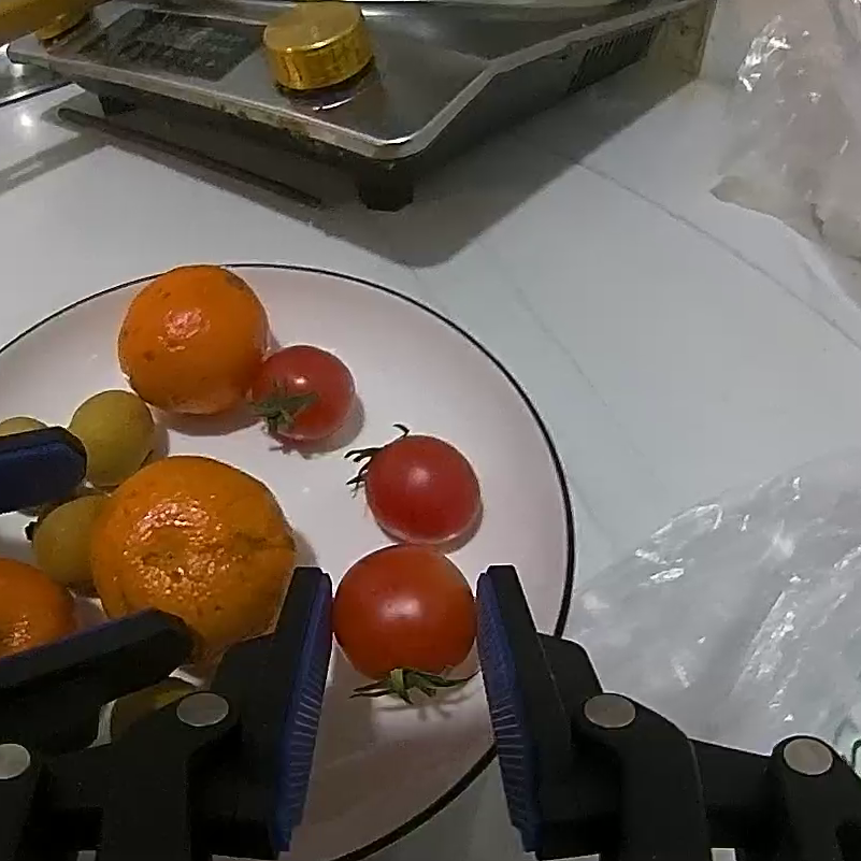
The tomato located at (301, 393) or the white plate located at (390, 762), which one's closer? The white plate
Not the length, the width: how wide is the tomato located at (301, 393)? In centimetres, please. About 2.7 centimetres
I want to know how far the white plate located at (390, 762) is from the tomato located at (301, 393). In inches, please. About 3.8 inches
